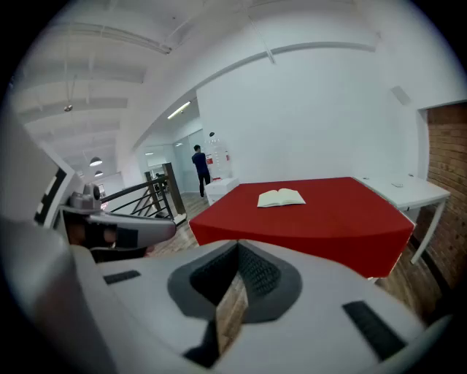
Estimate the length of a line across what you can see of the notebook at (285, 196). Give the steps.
Real size ≈ 28.9 cm
Opposite edges: (258, 199), (300, 195)
Size in pixels = √((300 - 258)² + (199 - 195)²) = 42 px
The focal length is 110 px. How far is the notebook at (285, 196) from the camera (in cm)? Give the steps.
Depth = focal length × real size / size in pixels = 110 × 28.9 / 42 = 75.7 cm
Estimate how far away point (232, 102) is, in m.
1.070
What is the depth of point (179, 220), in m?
2.363
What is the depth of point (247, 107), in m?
1.019
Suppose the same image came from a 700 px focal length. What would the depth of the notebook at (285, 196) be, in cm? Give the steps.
Depth = focal length × real size / size in pixels = 700 × 28.9 / 42 = 481.7 cm
